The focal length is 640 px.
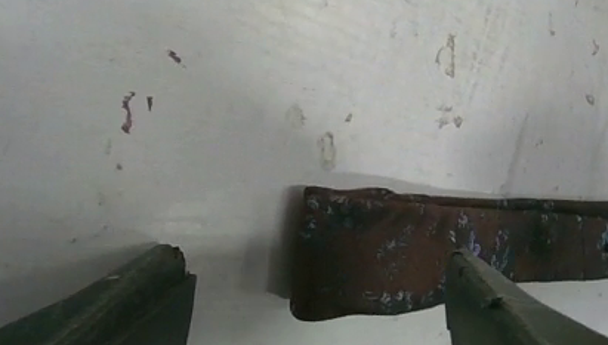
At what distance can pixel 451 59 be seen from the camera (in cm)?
21.5

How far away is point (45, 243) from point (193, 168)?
37 mm

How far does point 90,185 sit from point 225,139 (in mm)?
35

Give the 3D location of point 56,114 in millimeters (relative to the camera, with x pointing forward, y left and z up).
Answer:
(129, 49, 11)

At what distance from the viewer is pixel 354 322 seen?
21.0 centimetres

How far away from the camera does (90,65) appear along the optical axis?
0.131 m

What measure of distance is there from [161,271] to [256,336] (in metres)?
0.060

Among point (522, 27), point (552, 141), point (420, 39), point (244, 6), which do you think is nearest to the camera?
point (244, 6)

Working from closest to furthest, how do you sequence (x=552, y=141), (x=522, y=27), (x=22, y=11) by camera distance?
(x=22, y=11)
(x=522, y=27)
(x=552, y=141)

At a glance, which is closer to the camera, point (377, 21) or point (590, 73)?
point (377, 21)

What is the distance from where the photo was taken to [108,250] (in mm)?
143

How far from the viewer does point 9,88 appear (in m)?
0.121

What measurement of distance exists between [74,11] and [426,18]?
11.3 cm

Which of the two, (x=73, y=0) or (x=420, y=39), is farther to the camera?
(x=420, y=39)

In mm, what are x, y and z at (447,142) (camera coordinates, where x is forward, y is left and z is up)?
(224, -51, 10)

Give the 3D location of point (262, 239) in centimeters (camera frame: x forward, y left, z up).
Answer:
(17.3, 1.1, -1.8)

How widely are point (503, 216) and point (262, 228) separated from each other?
97mm

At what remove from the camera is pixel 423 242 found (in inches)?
7.89

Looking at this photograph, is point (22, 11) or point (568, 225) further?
point (568, 225)

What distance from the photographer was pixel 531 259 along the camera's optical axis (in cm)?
24.4

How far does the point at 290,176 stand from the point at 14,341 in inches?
3.80

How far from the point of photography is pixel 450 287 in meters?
0.136

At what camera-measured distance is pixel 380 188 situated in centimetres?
20.3
